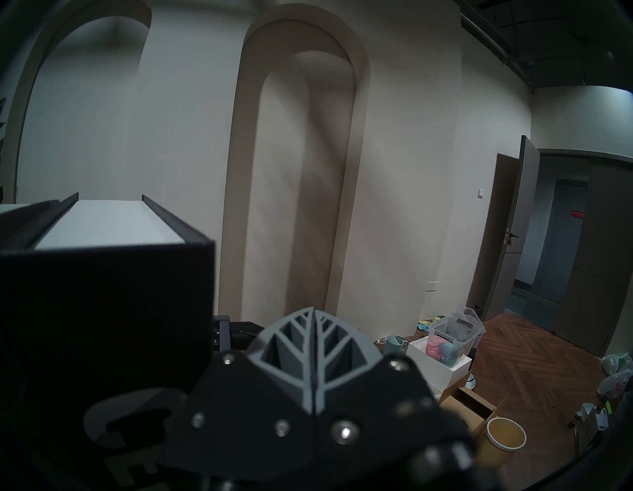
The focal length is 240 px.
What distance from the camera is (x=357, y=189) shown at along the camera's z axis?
1525 mm

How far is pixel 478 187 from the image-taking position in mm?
2296

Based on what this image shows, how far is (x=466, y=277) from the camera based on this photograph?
8.318 feet

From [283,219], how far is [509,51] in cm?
319.5

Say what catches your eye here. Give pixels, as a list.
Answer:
- black book (102, 308)

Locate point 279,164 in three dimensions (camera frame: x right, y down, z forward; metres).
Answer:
(-0.217, -0.516, 1.504)

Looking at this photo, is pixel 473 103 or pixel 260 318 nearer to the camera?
pixel 260 318

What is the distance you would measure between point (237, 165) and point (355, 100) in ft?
3.020

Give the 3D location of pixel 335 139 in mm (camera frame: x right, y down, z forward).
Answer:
(154, -727, 1603)

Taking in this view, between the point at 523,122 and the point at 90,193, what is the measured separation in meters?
4.208

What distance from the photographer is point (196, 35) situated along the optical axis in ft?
3.263

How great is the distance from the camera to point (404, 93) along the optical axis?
1502 millimetres

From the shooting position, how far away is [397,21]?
136.6cm

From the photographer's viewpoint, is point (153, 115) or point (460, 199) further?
point (460, 199)

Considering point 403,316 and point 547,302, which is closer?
point 403,316

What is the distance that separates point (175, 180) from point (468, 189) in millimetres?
2490

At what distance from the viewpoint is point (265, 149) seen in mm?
1449

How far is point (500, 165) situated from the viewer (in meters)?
2.360
